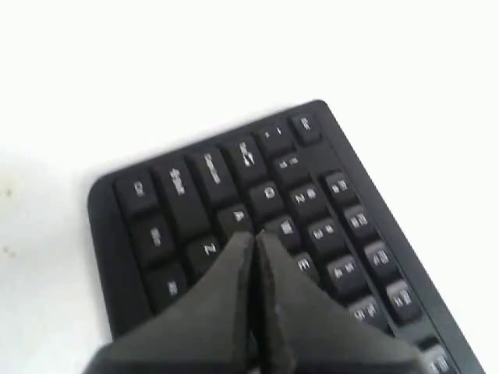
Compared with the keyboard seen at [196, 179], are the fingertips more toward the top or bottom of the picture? bottom
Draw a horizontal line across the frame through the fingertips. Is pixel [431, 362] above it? no
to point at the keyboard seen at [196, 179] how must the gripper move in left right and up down 27 millimetres to the left; 2 millimetres up
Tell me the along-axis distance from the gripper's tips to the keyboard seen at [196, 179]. approx. 80 millimetres
